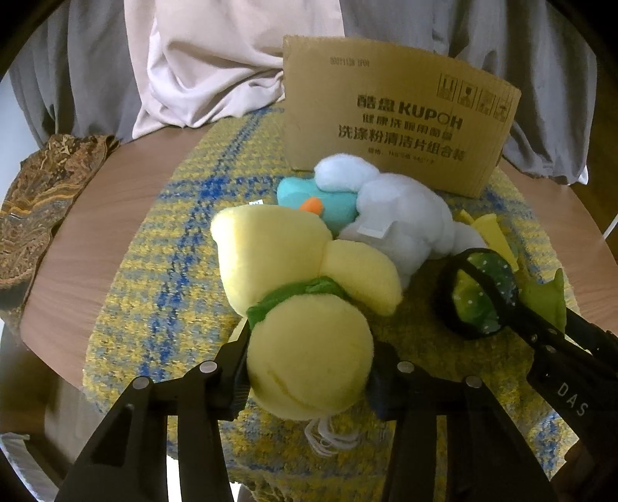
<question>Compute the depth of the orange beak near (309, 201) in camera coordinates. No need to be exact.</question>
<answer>Around 16 centimetres</answer>
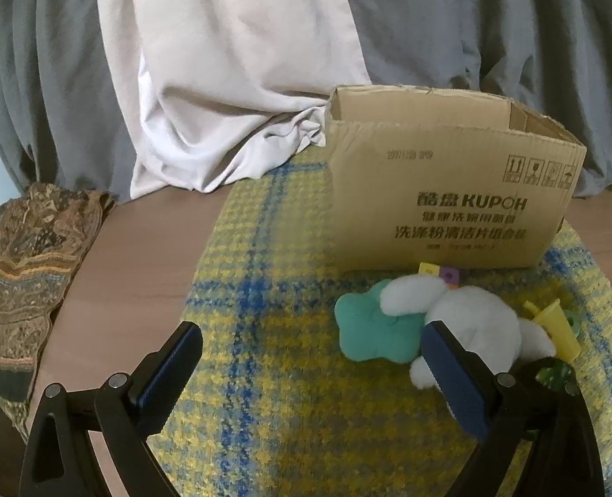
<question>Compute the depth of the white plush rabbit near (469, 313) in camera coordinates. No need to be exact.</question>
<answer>Around 16 centimetres</answer>
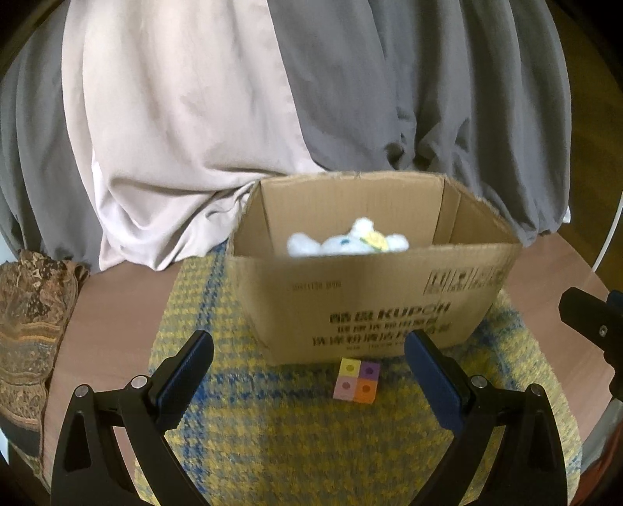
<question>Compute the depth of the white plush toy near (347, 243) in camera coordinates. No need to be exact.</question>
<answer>Around 21 centimetres</answer>
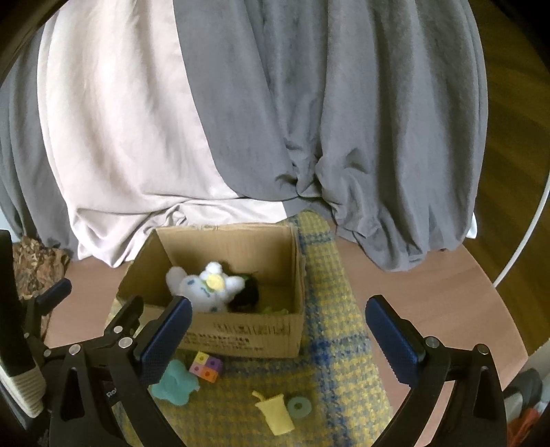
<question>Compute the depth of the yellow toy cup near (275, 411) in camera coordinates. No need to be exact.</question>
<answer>Around 20 centimetres</answer>
